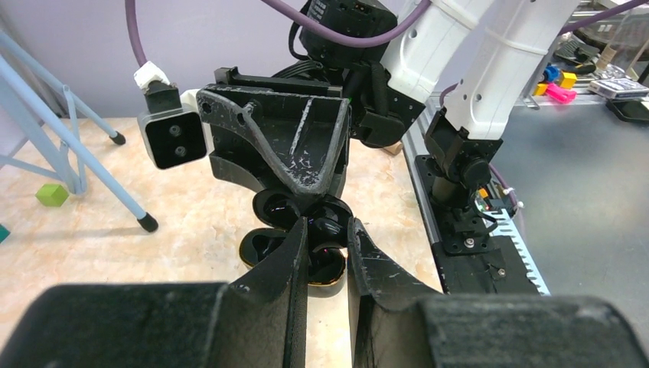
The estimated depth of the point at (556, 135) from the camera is 63.7 cm.
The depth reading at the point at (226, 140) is 24.1 cm.
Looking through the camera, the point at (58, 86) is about 46.8 cm away.
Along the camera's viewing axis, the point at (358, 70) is 28.7 cm out.
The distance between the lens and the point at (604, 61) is 79.0 cm.
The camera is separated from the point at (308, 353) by 36.7 cm.
